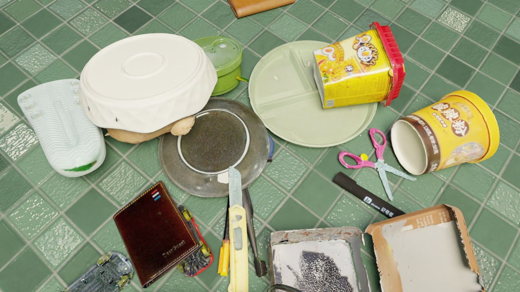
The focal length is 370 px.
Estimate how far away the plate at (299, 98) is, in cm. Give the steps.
Edges: (269, 51), (343, 143)
Physical size parallel to the image plane ≈ 21.3 cm
Size in pixels = √((343 − 269)² + (143 − 51)²) = 118 px
Depth = focal length × physical size ÷ size in pixels = 370 × 21.3 ÷ 118 = 66.8 cm
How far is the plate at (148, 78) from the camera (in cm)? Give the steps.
Edges: (79, 81), (217, 81)
Physical size parallel to the image plane ≈ 20.3 cm
Size in pixels = 217 − 79 = 138 px
Depth = focal length × physical size ÷ size in pixels = 370 × 20.3 ÷ 138 = 54.4 cm
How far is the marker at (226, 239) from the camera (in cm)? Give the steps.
Edges: (228, 197), (222, 276)
Physical size parallel to the image plane ≈ 11.9 cm
Size in pixels = √((228 − 222)² + (276 − 197)²) = 79 px
Depth = focal length × physical size ÷ size in pixels = 370 × 11.9 ÷ 79 = 55.7 cm
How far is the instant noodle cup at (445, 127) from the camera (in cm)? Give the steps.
Edges: (393, 151), (495, 117)
Physical size parallel to the image plane ≈ 16.9 cm
Size in pixels = √((495 − 393)² + (151 − 117)²) = 108 px
Depth = focal length × physical size ÷ size in pixels = 370 × 16.9 ÷ 108 = 57.9 cm
